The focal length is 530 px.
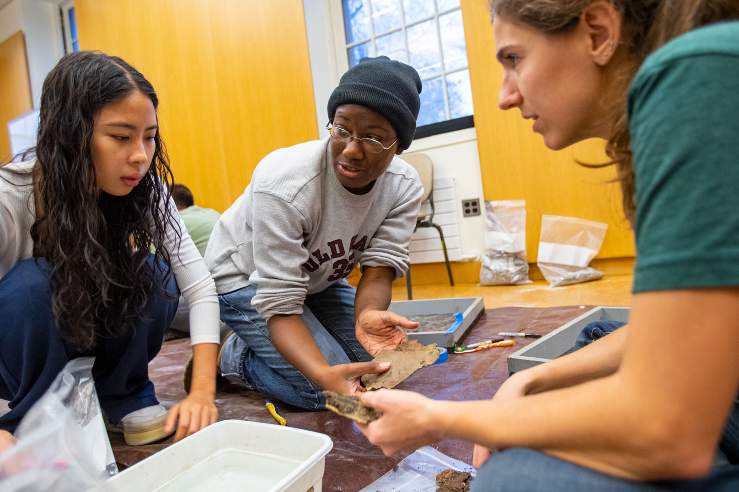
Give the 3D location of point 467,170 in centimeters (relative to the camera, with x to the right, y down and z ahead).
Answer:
(69, -54, 371)

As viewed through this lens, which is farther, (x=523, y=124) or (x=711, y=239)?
(x=523, y=124)

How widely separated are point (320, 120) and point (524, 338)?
2.66 meters

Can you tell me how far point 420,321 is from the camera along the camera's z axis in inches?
101

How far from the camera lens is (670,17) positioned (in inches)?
24.2

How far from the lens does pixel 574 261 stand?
3259 mm

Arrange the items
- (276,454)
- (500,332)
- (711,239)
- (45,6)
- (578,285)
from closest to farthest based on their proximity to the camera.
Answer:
(711,239)
(276,454)
(500,332)
(578,285)
(45,6)

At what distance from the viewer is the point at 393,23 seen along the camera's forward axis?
4039 millimetres

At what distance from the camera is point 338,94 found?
138 centimetres

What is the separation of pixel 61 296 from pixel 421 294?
2672mm

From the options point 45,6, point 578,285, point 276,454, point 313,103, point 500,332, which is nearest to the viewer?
point 276,454

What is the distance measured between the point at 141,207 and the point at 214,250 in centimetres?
48

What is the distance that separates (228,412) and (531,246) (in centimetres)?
242

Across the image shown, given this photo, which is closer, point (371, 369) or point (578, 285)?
point (371, 369)

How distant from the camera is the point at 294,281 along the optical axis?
146 cm

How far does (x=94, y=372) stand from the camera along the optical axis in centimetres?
144

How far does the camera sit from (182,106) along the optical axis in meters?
4.98

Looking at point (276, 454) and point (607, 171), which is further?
point (607, 171)

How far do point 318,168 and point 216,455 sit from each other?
0.78m

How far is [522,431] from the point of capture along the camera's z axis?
555 millimetres

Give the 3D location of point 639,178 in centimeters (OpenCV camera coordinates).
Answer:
(26, -7, 51)

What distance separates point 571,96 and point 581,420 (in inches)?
16.9

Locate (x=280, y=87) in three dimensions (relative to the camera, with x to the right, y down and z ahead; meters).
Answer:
(-0.72, -1.28, 4.23)
